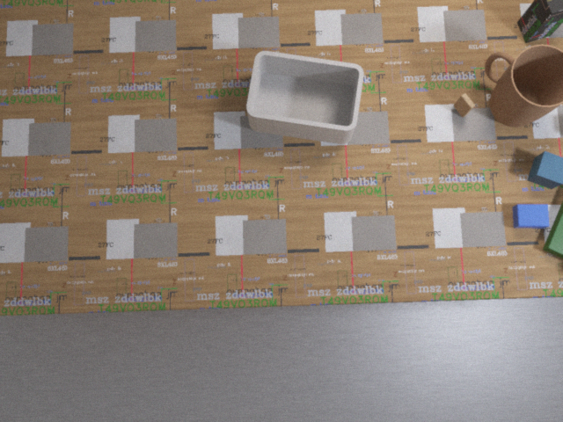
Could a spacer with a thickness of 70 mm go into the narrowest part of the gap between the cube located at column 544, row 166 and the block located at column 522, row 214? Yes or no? no
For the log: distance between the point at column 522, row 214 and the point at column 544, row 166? 82 mm
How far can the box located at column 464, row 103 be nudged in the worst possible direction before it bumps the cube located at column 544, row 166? 132 mm
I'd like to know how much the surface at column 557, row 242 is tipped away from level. 1 degree
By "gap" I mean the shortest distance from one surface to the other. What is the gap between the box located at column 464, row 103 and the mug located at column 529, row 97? 36 mm
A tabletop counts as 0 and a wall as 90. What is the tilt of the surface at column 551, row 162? 0 degrees
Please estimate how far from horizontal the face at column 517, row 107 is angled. 88 degrees
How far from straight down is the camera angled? 10 degrees
